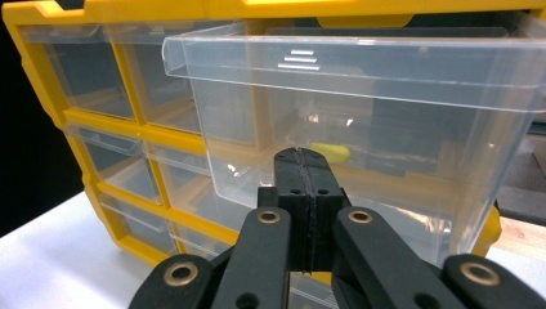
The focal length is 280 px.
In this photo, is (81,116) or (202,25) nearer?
(202,25)

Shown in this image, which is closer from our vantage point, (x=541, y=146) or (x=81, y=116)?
(x=81, y=116)

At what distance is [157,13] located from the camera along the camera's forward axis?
16.8 centimetres

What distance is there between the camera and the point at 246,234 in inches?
2.66

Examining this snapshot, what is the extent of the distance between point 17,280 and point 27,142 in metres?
1.037

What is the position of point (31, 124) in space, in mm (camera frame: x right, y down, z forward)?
(-981, -122, 1131)

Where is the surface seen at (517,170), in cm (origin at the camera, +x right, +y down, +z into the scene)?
(136.4, 9.1, 154.8)

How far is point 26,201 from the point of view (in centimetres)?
118.0

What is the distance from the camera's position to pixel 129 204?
320 millimetres

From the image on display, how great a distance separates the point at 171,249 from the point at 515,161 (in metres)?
2.004

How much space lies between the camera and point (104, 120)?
266 mm

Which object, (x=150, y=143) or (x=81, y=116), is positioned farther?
(x=81, y=116)

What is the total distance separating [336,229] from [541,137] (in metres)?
1.540

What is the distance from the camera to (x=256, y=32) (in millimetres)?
146

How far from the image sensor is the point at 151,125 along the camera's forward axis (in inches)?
9.46

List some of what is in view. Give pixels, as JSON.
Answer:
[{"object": "pulled-out drawer", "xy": [361, 129]}]

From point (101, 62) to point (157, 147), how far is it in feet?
0.278

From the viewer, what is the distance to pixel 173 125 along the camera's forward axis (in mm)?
227
